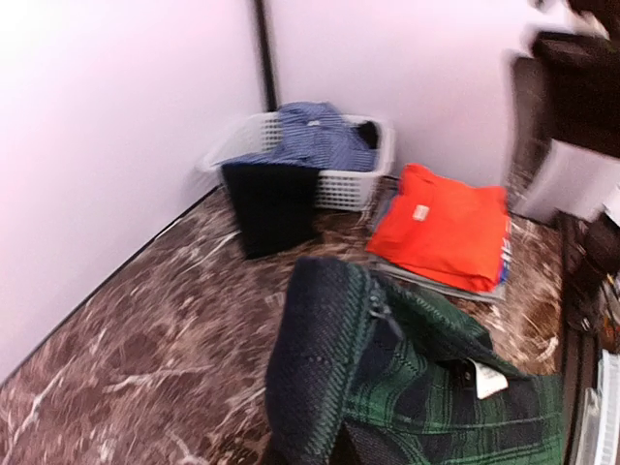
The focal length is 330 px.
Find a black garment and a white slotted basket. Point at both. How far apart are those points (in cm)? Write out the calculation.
Black garment: at (272, 196), depth: about 57.6 cm
White slotted basket: at (343, 189), depth: about 56.5 cm
Difference in the image plane: about 12.3 cm
Depth difference = 57.6 - 56.5 = 1.1 cm
Straight-line distance = sqrt(difference in the image plane^2 + depth difference^2) = sqrt(12.3^2 + 1.1^2) = 12.3 cm
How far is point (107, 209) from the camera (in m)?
0.530
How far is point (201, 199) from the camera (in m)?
0.725
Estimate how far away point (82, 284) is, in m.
0.516
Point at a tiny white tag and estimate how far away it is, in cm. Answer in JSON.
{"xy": [420, 212], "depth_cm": 49.0}
